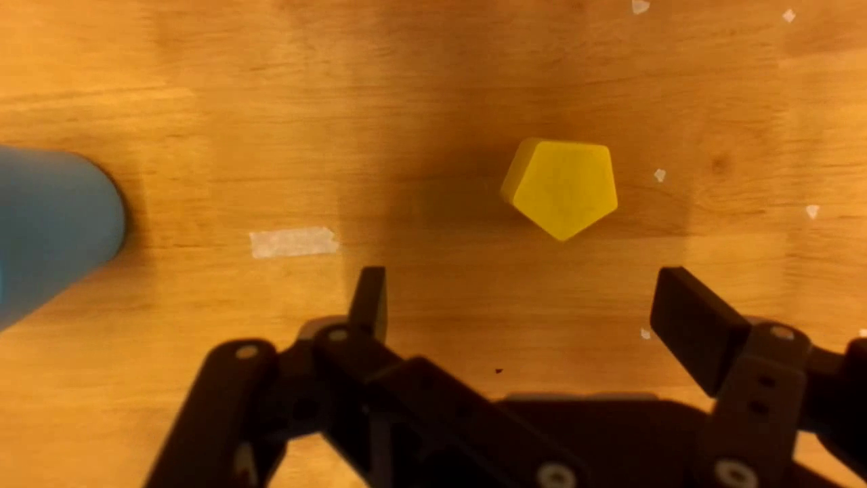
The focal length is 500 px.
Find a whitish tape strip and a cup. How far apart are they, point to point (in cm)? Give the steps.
Whitish tape strip: pixel (292, 242), depth ≈ 24.7 cm
Cup: pixel (57, 217), depth ≈ 18.7 cm
Offset across the image ≈ 7.2 cm
Depth offset = 24.7 - 18.7 = 6.0 cm
Total distance = √(offset across the image² + depth offset²) = √(7.2² + 6.0²) = 9.4 cm
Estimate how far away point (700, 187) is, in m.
0.239
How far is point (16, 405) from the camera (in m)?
0.271
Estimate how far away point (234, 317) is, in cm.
25.6
